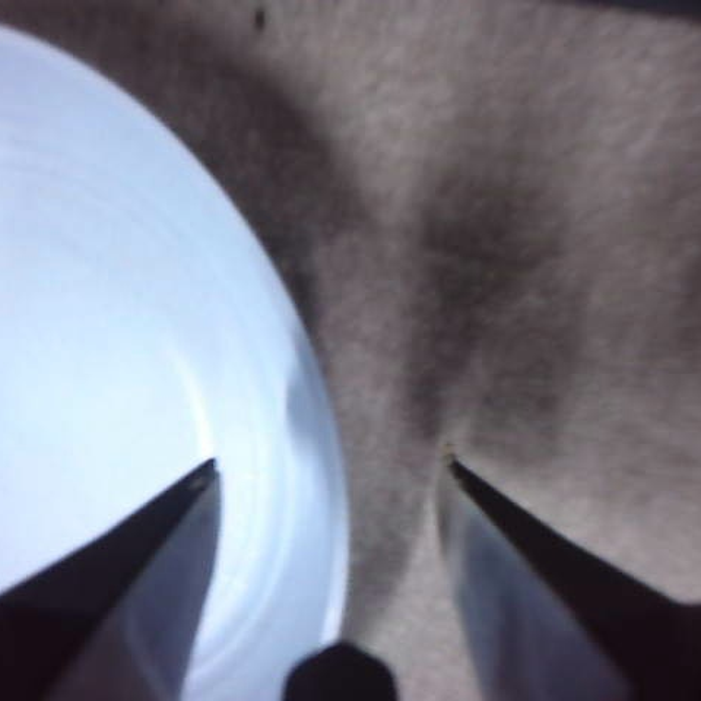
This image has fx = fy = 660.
Moving straight along its axis, the tool tip reaches the level of the plate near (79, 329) after 5 centimetres.
The side offset from the fingertips to the plate works out to 6 centimetres left.
To point right at the plate, the image-frame shift for the gripper is up.
